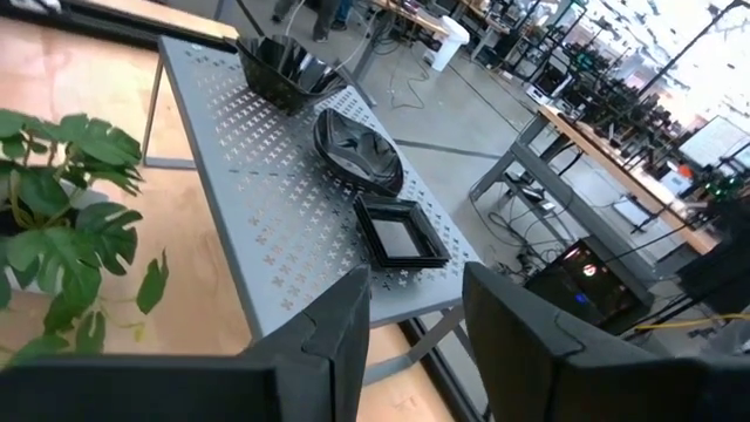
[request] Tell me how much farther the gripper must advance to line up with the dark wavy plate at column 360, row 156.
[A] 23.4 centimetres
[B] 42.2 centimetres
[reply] A
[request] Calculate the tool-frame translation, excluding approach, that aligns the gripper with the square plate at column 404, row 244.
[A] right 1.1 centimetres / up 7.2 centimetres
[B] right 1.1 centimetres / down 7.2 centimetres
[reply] B
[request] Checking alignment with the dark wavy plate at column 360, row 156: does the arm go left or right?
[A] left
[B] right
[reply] A
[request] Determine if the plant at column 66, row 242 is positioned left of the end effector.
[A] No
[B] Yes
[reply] B
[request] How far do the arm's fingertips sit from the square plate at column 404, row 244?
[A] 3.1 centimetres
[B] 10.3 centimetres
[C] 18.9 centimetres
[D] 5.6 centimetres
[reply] C
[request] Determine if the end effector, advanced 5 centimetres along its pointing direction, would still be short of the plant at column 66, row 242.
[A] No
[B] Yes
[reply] B
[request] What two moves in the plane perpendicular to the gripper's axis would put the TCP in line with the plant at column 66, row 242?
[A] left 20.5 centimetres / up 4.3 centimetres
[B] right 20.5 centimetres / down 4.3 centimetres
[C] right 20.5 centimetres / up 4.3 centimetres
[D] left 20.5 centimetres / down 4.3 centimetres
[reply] D
